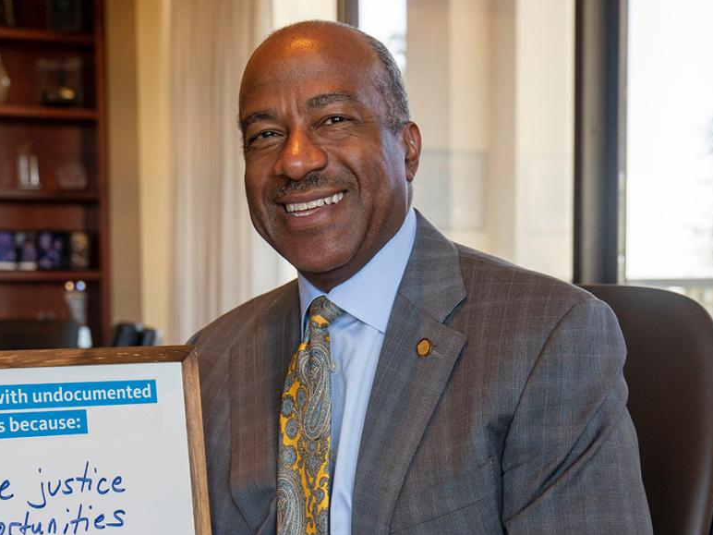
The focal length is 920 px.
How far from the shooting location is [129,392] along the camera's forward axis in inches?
40.7

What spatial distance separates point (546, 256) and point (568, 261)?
0.06 metres

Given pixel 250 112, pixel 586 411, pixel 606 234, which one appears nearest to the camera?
pixel 586 411

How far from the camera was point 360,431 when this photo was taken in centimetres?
113

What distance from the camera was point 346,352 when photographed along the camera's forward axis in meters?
1.19

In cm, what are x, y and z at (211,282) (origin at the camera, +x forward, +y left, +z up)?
(386, 62, -6)

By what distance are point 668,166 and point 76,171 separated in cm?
341

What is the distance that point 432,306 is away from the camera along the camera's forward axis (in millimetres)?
1131

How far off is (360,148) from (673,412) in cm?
48

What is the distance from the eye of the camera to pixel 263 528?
3.64ft

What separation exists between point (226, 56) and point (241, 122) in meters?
2.54

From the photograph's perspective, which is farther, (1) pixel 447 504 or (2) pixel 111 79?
(2) pixel 111 79

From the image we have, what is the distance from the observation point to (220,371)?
1264mm

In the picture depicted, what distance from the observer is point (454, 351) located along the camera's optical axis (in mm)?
1082

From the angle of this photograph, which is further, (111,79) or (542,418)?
(111,79)

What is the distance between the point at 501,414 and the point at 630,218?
51.0 inches

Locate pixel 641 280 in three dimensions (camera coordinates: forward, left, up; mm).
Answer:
(2319, -694, -32)

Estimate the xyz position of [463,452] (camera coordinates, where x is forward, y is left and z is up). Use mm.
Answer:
(1020, -116, -203)

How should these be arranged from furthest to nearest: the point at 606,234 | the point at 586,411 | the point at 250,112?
the point at 606,234
the point at 250,112
the point at 586,411

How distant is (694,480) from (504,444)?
0.21 m

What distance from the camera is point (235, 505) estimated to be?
114 centimetres

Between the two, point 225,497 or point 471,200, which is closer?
point 225,497

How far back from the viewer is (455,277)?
1157 mm
